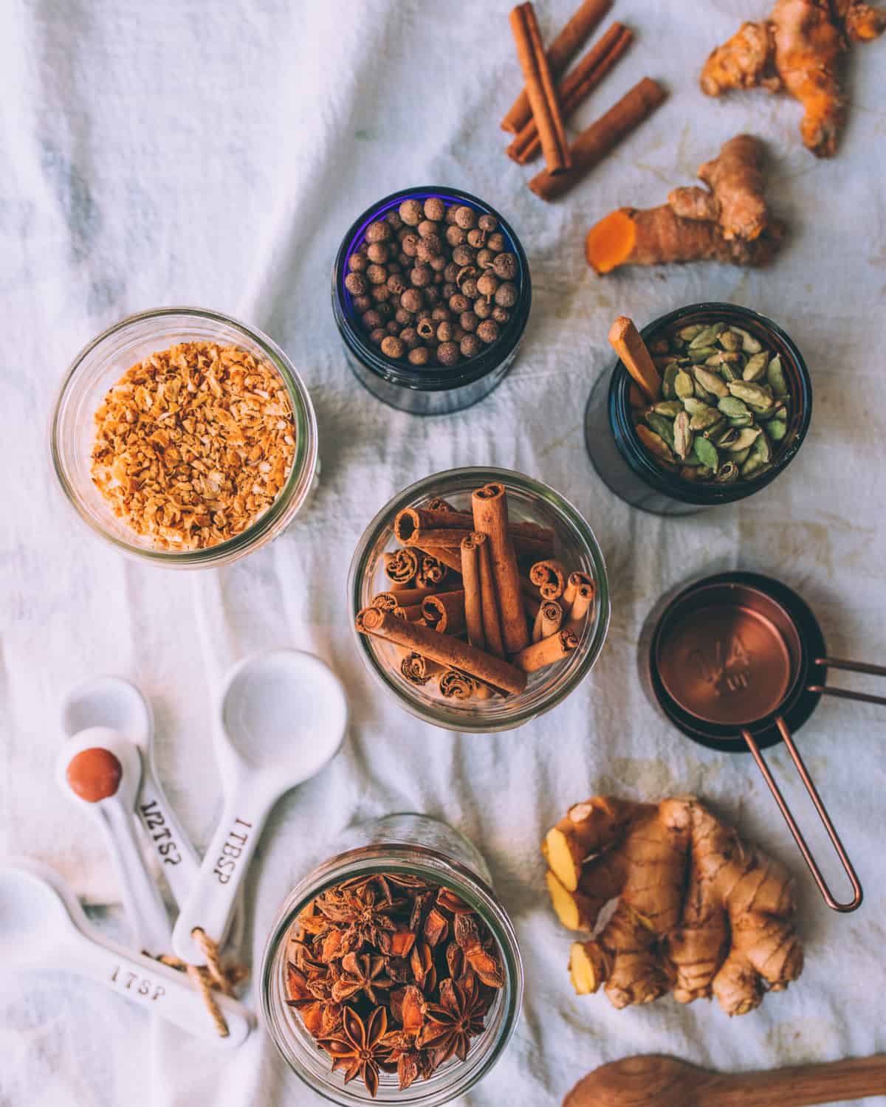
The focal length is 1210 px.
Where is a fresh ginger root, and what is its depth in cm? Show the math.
Position in the image: (670, 905)
Edges: (546, 840), (799, 973)
Size in pixels = √((799 − 546)² + (973 − 840)²) = 286 px
Physical size ≈ 9.9 cm
Depth = focal length × physical size / size in pixels = 1210 × 9.9 / 286 = 41.9 cm
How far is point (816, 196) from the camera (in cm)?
43.4
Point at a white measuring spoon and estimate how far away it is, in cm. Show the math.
Position in the image: (259, 772)
Edges: (186, 960), (306, 654)
Size in pixels = √((306 − 186)² + (960 − 654)²) = 329 px
Physical size ≈ 11.3 cm
Depth = focal length × physical size / size in pixels = 1210 × 11.3 / 329 = 41.6 cm
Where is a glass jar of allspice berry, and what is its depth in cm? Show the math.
Position in the image: (430, 298)
Edges: (430, 413), (432, 187)
Size in pixels = √((432 − 430)² + (413 − 187)²) = 226 px
Physical size ≈ 7.3 cm
Depth = focal length × physical size / size in pixels = 1210 × 7.3 / 226 = 39.1 cm
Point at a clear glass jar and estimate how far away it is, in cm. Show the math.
Position in the image: (112, 367)
Edges: (70, 370), (303, 502)
Size in pixels = √((303 − 70)² + (502 − 370)²) = 268 px
Physical size ≈ 8.7 cm
Depth = focal length × physical size / size in pixels = 1210 × 8.7 / 268 = 39.3 cm
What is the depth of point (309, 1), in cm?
42.5
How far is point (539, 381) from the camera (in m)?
0.426
